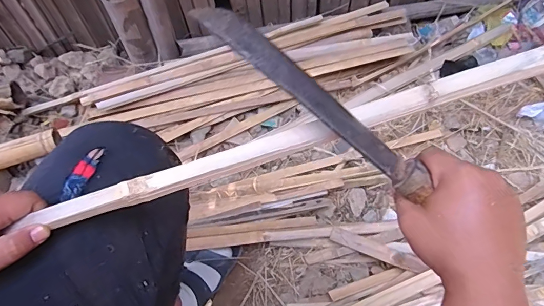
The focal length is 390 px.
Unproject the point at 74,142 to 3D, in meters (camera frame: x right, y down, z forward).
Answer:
(-0.214, -0.012, 0.438)

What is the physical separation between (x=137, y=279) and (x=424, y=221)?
11.91 inches

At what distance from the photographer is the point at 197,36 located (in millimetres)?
965

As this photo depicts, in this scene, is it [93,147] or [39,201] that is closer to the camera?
[39,201]

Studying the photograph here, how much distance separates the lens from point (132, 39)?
0.91 m

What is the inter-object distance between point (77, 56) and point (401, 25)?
82.5 cm

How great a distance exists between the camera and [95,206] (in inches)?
14.45

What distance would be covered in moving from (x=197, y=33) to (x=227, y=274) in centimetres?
58.0

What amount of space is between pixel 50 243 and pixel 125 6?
24.26 inches

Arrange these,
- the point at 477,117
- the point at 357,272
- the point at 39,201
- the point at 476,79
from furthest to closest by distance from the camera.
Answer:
the point at 477,117 > the point at 357,272 > the point at 39,201 > the point at 476,79

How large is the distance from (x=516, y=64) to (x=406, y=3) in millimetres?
854

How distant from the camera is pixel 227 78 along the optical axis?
3.046 ft

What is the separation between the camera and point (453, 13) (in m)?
1.10

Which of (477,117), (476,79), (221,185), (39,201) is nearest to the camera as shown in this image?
(476,79)

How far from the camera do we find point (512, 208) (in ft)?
0.94

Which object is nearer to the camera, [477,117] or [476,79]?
[476,79]

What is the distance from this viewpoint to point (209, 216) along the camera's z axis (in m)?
0.81

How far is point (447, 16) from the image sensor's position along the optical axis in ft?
3.62

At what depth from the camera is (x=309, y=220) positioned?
0.80 metres

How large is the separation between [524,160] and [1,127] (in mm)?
1182

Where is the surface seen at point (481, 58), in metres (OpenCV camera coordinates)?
(0.563, -0.255, 1.012)

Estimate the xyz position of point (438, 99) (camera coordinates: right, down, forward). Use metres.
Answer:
(0.142, -0.045, 0.323)

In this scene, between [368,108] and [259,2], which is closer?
[368,108]
